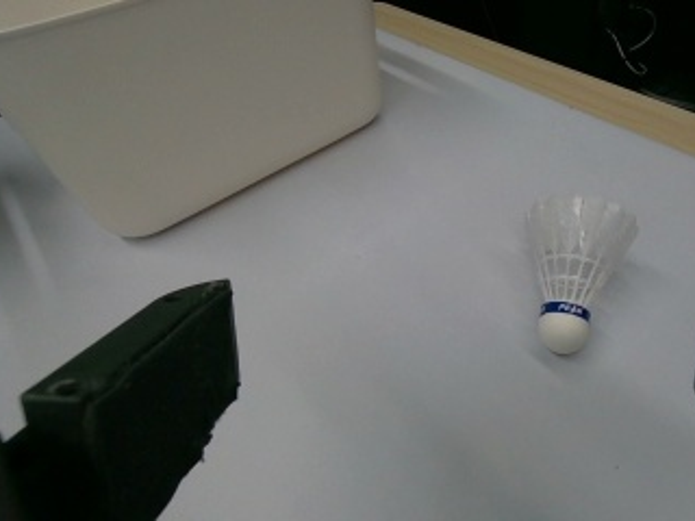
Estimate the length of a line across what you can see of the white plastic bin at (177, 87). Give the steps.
Actual size ~ 24.1 cm
Edge pixels: (5, 118), (374, 118)
Size in pixels = 374 - 5 = 369 px
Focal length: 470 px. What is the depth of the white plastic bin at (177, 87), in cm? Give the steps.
Depth = focal length * actual size / size in pixels = 470 * 24.1 / 369 = 30.7 cm
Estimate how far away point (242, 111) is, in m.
0.317
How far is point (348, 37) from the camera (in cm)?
34.2
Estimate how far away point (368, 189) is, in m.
0.355
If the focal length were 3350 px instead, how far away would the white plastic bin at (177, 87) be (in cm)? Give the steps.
Depth = focal length * actual size / size in pixels = 3350 * 24.1 / 369 = 218.8 cm
